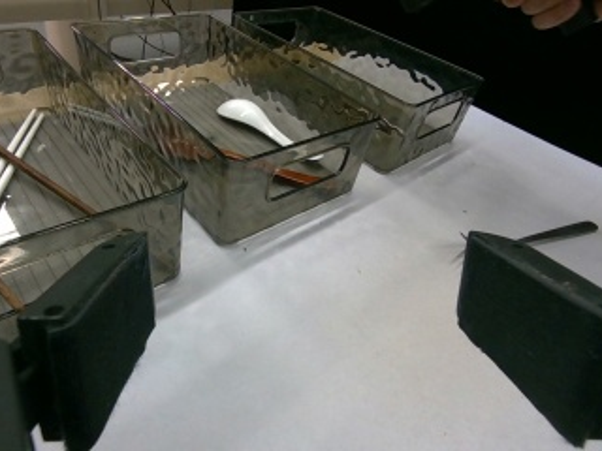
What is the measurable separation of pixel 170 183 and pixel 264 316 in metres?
0.102

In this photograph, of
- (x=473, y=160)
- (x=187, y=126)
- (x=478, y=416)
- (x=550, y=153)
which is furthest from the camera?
(x=550, y=153)

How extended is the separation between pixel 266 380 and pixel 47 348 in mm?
185

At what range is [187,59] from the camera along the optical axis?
467 mm

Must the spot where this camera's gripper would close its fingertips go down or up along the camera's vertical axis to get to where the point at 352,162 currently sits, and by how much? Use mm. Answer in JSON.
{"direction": "up", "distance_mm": 60}

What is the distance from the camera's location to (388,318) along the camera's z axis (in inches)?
11.12

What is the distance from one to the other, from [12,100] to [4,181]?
0.387ft

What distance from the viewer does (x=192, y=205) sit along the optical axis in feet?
0.998

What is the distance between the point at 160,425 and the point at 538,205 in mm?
412

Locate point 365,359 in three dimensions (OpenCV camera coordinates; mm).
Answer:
(40, 83, 254)

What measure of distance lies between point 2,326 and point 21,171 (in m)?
0.161

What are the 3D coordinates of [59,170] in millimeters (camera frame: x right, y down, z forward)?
(-197, -45, 318)

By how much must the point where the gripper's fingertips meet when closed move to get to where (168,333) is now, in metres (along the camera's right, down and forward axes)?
(-0.081, 0.057, 0.123)

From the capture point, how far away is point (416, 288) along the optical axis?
0.310 metres

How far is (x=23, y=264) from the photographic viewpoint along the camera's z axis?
0.178 meters

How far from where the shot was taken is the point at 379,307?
287 millimetres

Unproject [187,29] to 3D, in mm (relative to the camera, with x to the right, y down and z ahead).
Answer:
(-127, -219, 446)

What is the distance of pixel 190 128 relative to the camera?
268 millimetres

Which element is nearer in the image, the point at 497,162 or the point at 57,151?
the point at 57,151

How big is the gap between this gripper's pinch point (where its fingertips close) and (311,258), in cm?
19.6

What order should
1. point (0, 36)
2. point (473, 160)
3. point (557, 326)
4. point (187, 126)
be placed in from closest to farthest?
1. point (557, 326)
2. point (187, 126)
3. point (0, 36)
4. point (473, 160)

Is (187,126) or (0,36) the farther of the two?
(0,36)

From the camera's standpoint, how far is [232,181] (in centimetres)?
25.8

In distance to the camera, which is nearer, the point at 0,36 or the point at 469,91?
the point at 0,36

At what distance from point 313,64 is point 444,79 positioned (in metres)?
0.169

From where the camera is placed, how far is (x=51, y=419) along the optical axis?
0.064 meters

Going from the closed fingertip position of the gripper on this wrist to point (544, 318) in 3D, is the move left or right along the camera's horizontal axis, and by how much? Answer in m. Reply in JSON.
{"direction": "right", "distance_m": 0.041}
